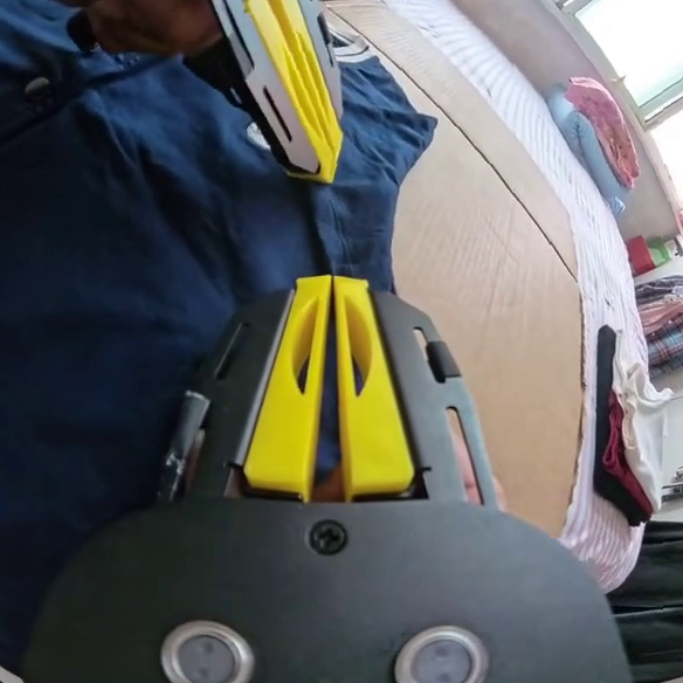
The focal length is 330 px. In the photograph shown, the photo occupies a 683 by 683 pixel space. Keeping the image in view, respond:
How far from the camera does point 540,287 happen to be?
50.4cm

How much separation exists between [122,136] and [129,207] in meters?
0.058

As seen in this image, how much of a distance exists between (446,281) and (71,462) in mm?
362

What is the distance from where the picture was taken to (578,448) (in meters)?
0.453

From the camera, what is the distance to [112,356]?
0.155 m

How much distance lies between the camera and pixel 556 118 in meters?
1.453

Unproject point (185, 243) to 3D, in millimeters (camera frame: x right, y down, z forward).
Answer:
(-101, -61, 191)

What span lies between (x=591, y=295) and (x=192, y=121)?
3.139 ft

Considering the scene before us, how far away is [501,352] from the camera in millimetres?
379

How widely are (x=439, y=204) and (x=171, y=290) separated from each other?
0.341 m

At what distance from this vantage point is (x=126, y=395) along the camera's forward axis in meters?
0.156

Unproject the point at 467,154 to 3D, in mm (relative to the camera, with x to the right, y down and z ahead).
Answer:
(224, -315, 485)

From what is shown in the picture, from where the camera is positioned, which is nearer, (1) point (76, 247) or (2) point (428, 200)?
(1) point (76, 247)

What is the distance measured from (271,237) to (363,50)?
1.337 feet

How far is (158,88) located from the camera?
0.628 ft

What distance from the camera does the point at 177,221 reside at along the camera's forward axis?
0.622 ft

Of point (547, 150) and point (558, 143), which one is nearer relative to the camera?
point (547, 150)

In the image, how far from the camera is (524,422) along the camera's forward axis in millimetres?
376

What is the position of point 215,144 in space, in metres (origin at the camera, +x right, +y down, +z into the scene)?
(-0.100, -0.152, 0.215)

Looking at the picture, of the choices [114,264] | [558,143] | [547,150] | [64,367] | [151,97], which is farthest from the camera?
[558,143]

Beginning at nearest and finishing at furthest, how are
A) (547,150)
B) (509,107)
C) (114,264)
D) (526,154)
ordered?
1. (114,264)
2. (526,154)
3. (509,107)
4. (547,150)

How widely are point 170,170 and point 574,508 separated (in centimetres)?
68.6
